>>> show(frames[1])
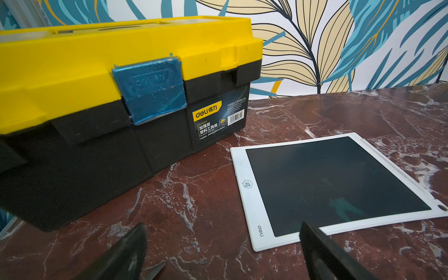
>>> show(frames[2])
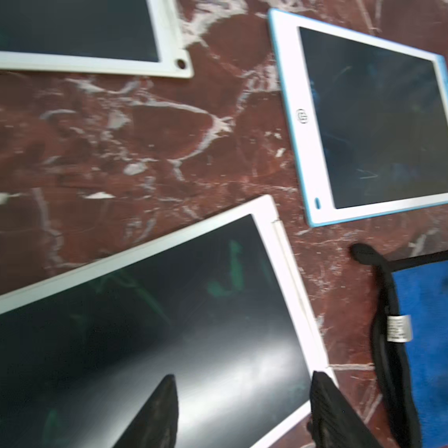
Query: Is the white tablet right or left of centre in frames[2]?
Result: right
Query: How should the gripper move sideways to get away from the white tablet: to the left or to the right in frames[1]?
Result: left
